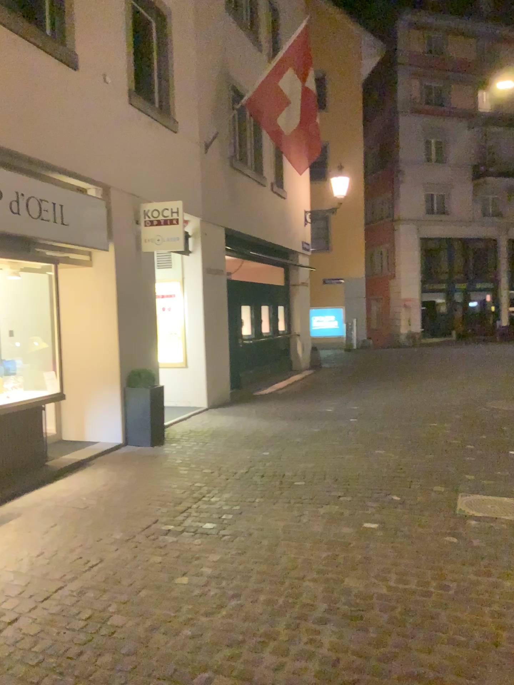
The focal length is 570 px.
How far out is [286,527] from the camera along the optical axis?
407 centimetres

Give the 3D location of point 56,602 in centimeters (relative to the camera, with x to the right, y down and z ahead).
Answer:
(-113, 151, 321)

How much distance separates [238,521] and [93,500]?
1384 millimetres

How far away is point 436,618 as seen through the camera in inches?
110

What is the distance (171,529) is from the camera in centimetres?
416

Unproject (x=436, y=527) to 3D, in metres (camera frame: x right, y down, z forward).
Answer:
(1.24, 1.32, 3.90)

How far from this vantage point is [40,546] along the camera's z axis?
3.97 metres

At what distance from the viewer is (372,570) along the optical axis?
3330 millimetres

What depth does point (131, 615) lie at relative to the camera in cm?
302

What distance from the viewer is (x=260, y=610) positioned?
2.97 m

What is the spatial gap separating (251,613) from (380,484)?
2210mm

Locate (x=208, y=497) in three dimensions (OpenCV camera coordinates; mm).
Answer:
(-399, 1380, 4820)

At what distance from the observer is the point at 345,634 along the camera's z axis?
271cm

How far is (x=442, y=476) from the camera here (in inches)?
196
